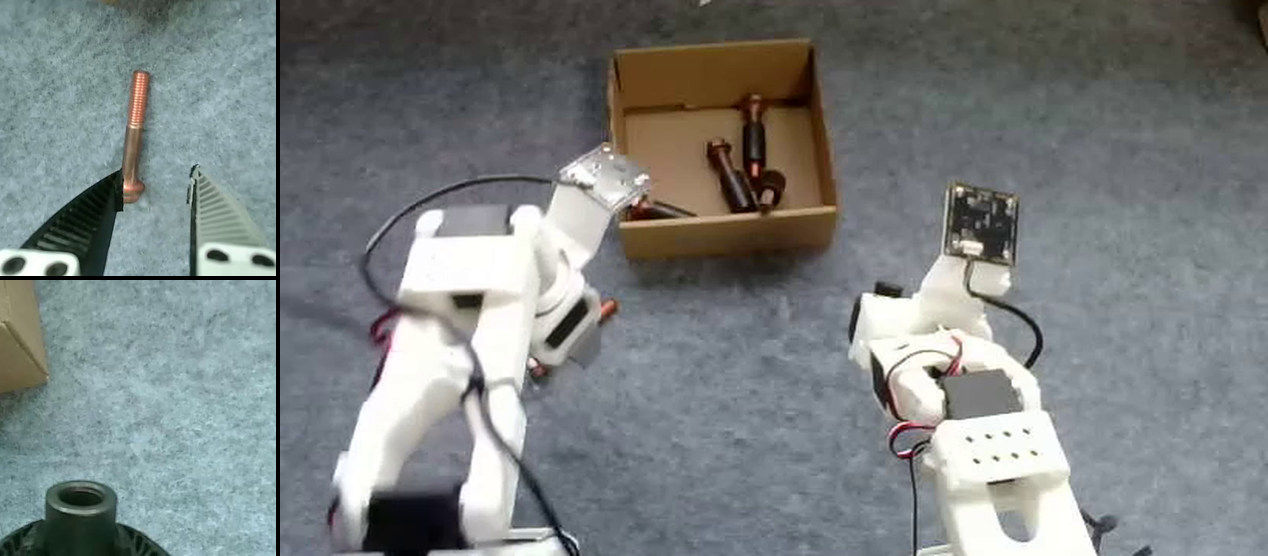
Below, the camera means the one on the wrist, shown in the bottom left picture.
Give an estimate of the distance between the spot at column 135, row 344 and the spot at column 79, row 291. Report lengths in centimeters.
Roughly 4.0 cm
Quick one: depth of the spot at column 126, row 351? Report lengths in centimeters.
Roughly 19.7 cm
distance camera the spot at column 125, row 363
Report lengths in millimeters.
Roughly 195 mm
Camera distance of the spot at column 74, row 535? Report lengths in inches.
Roughly 4.0 in
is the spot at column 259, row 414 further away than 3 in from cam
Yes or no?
Yes
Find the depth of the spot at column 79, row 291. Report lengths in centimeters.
Roughly 20.9 cm
